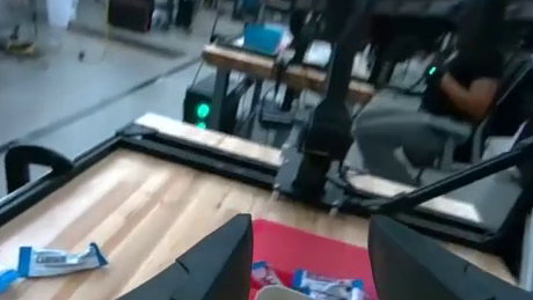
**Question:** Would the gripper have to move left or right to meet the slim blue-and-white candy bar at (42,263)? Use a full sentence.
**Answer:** The slim blue-and-white candy bar at (42,263) lies to the gripper's left.

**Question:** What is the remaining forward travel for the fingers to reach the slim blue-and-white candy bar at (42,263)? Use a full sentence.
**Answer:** Along where the gripper points, the separation between its tips and the slim blue-and-white candy bar at (42,263) is 0.257 m.

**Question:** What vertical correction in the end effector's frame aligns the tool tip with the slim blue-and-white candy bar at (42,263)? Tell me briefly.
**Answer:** You'd move 0.186 m down.

